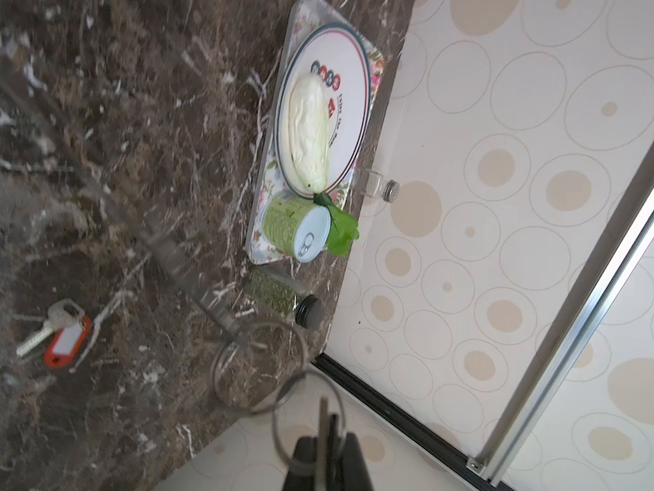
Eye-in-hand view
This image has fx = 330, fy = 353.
Please work out how wide the green can at pixel x=296, y=222 is. I need it in cm. 9.1 centimeters
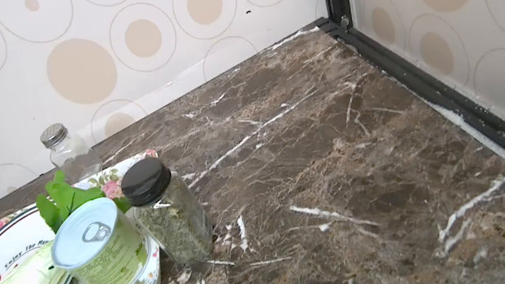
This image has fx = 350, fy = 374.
Please work out how wide the herb jar at pixel x=168, y=211 is. I need it in cm. 5.0 centimeters
